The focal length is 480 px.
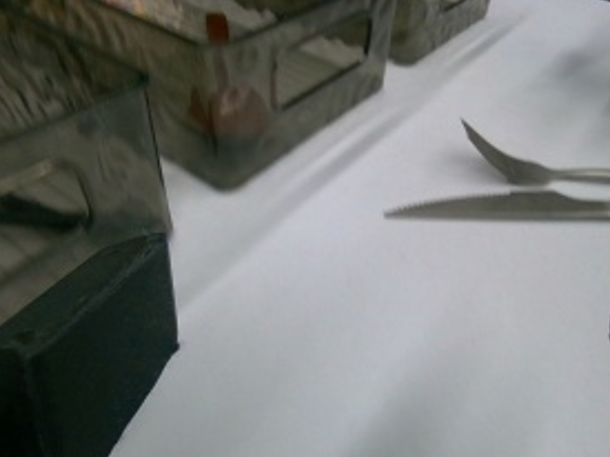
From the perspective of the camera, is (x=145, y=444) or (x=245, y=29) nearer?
(x=145, y=444)

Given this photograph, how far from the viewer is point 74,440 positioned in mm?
67

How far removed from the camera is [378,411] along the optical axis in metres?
0.17

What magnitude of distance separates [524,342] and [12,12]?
9.97 inches

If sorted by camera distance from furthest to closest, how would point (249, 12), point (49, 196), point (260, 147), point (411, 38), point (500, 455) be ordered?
point (249, 12) > point (411, 38) > point (260, 147) > point (49, 196) > point (500, 455)

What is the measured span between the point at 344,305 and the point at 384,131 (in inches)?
5.13

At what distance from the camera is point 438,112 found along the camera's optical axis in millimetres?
307

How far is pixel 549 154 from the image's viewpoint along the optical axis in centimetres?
28.0

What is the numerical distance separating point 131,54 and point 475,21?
310mm

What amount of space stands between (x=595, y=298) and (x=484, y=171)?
3.62 inches

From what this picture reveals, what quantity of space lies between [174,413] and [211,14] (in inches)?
11.81

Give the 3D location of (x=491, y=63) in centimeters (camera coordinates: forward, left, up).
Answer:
(35.9, -14.5, 12.8)

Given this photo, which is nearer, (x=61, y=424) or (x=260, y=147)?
(x=61, y=424)

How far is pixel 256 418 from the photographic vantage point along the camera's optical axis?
168 millimetres

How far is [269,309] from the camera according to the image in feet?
0.65

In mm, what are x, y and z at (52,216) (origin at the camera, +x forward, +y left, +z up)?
(217, 108, 5)

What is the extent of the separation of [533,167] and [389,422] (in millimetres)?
176

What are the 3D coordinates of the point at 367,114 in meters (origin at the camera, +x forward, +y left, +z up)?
(0.303, -0.040, 0.073)

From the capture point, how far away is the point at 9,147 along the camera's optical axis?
0.15 meters

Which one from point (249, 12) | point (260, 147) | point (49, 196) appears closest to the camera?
point (49, 196)

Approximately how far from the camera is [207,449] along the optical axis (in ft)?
0.53

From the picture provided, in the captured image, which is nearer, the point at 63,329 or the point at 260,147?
the point at 63,329

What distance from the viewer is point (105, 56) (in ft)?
0.61
